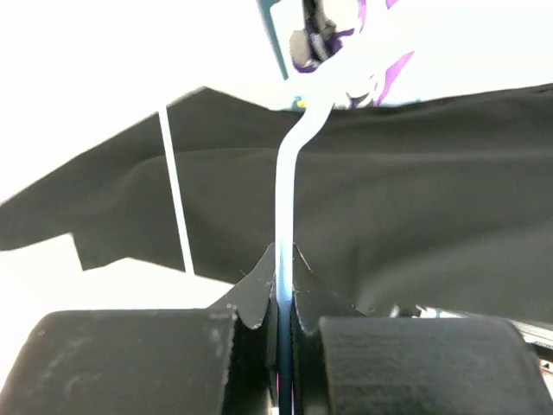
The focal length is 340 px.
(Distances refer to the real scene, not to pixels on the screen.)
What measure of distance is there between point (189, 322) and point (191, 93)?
0.38m

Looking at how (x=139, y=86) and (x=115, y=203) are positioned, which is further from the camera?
(x=139, y=86)

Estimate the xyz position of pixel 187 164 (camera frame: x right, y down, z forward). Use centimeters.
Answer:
(-9.7, -4.5, 34.9)

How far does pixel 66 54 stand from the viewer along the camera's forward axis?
28.8cm

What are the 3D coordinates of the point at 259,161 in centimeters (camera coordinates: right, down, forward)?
(-2.2, -4.8, 34.8)

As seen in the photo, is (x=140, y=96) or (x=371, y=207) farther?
(x=140, y=96)

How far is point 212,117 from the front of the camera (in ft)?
1.25

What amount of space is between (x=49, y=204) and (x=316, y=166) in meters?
0.24

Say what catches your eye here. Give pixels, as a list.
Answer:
- hanger (285, 207)

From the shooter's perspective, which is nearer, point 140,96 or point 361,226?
point 361,226

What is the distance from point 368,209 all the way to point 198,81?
235 mm

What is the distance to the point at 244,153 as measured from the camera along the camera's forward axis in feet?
1.17

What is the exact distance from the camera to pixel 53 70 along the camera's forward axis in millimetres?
283

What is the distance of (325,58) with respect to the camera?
32.3 centimetres

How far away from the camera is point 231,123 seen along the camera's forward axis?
38.9 centimetres

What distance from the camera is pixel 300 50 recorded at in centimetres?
31.6

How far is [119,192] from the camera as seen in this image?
0.31 metres

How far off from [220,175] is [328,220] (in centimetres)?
12.1
